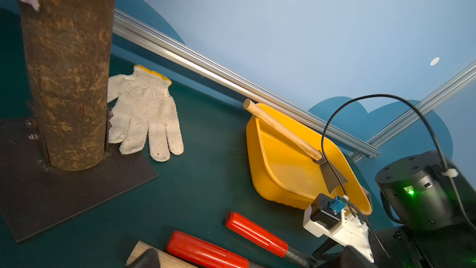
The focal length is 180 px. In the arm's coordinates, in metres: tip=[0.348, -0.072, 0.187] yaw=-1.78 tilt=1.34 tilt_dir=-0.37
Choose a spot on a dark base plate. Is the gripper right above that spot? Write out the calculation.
Dark base plate: pixel (41, 195)
Where the gripper would land: below the picture
Offset right in the picture ≈ -0.151 m
Offset up in the picture ≈ 0.073 m
Picture right, in the arm's axes = (cos(yaw), sin(yaw)) = (cos(-1.78), sin(-1.78)) = (-0.208, -0.978)
Picture up, in the arm's axes = (-sin(yaw), cos(yaw)) = (0.978, -0.208)
Move = offset right × picture right + offset up × picture up = -0.151 × (-0.208, -0.978) + 0.073 × (0.978, -0.208) = (0.103, 0.132) m
New position = tip + move = (0.348, -0.072) + (0.103, 0.132) = (0.451, 0.060) m
Length of the move = √(0.103² + 0.132²) = 0.167 m
Lined up (within 0.02 m)? 0.167 ≥ 0.02, so no
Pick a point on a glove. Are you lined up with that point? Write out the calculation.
Glove: pixel (145, 110)
Where the gripper would land: below the picture
Offset right in the picture ≈ -0.115 m
Offset up in the picture ≈ 0.244 m
Picture right, in the arm's axes = (cos(yaw), sin(yaw)) = (cos(-1.78), sin(-1.78)) = (-0.208, -0.978)
Picture up, in the arm's axes = (-sin(yaw), cos(yaw)) = (0.978, -0.208)
Move = offset right × picture right + offset up × picture up = -0.115 × (-0.208, -0.978) + 0.244 × (0.978, -0.208) = (0.263, 0.062) m
New position = tip + move = (0.348, -0.072) + (0.263, 0.062) = (0.611, -0.010) m
Length of the move = √(0.263² + 0.062²) = 0.270 m
Lined up (within 0.02 m)? 0.270 ≥ 0.02, so no
